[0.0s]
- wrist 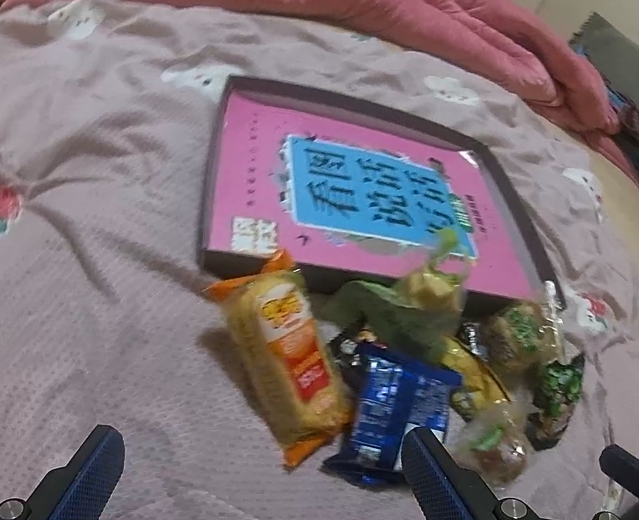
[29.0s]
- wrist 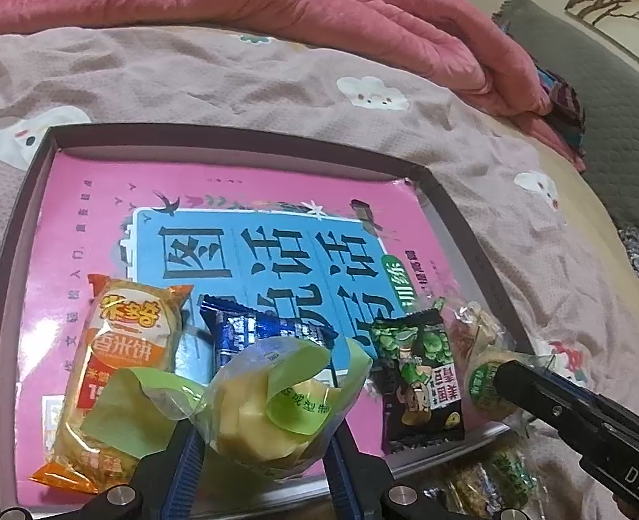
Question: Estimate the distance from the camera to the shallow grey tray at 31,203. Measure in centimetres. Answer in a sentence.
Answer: The shallow grey tray at 31,203 is at a depth of 15.7 centimetres.

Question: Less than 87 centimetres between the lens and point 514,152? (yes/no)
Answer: yes

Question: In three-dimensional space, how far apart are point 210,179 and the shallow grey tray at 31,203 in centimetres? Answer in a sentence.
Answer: The estimated distance from the shallow grey tray at 31,203 to point 210,179 is 11.8 centimetres.

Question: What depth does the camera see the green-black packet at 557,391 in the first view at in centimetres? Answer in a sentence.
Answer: The scene depth at the green-black packet at 557,391 in the first view is 20.8 centimetres.

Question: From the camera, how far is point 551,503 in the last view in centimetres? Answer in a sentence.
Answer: The depth of point 551,503 in the last view is 17.9 centimetres.

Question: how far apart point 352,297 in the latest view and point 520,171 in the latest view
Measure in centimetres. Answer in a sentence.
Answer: A string stretched from point 352,297 in the latest view to point 520,171 in the latest view would measure 40.2 centimetres.

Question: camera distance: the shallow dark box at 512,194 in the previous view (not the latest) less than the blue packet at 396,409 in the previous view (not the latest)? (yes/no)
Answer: no

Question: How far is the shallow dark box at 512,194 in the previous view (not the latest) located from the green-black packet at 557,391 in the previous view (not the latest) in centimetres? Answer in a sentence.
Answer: The distance of the shallow dark box at 512,194 in the previous view (not the latest) from the green-black packet at 557,391 in the previous view (not the latest) is about 22.9 centimetres.

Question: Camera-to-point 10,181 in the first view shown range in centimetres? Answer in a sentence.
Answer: Seen from the camera, point 10,181 in the first view shown lies at a depth of 21.4 centimetres.

